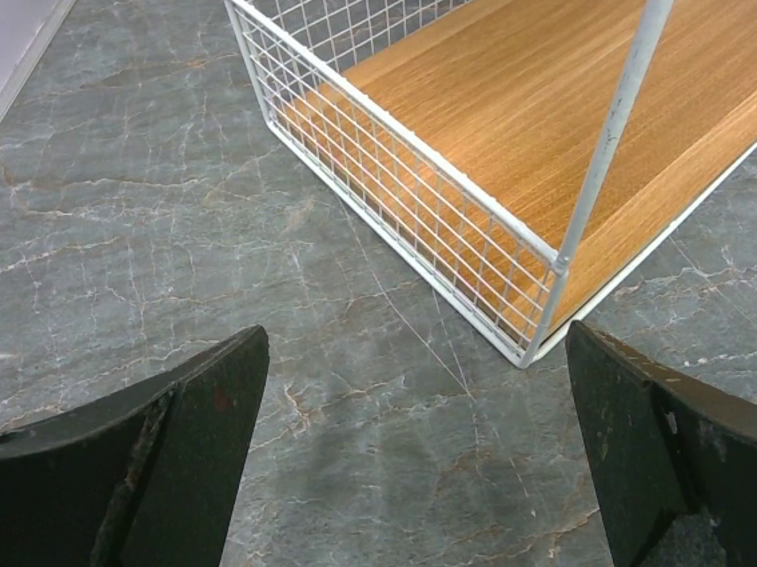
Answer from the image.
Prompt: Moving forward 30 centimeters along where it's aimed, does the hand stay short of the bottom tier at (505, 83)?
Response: No

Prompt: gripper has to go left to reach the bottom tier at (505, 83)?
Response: No

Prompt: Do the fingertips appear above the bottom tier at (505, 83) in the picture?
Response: No

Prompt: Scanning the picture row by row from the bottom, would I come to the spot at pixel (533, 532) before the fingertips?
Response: Yes

